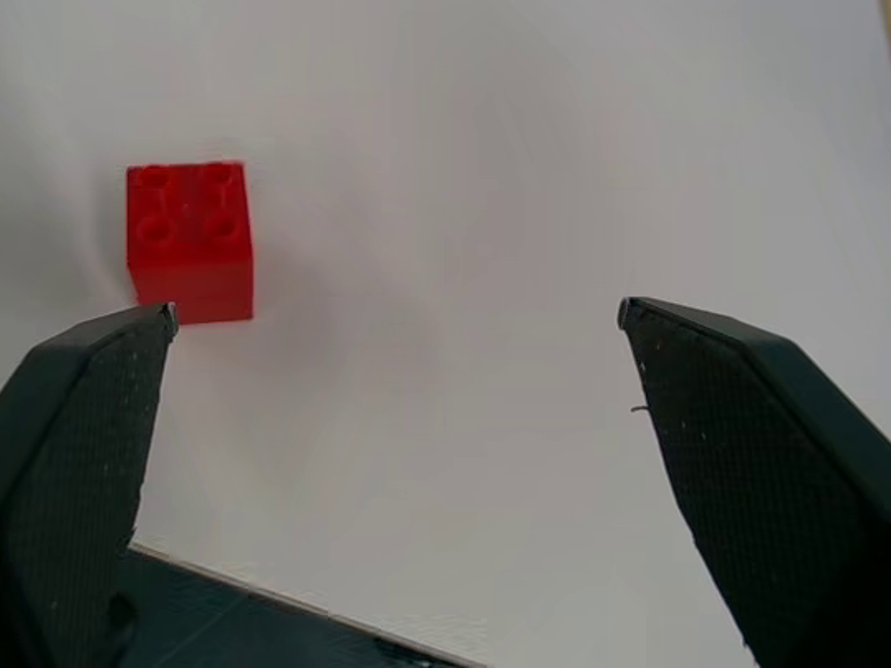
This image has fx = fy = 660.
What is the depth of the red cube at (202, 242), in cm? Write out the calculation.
True span ≈ 2.8 cm
Opposite edges: (127, 246), (253, 240)
Apparent span = √((253 − 127)² + (246 − 240)²) = 126 px
Distance = focal length × true span ÷ apparent span = 660 × 2.8 ÷ 126 = 14.7 cm
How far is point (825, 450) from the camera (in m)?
0.061
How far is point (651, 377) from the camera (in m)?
0.095
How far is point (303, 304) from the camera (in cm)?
19.1
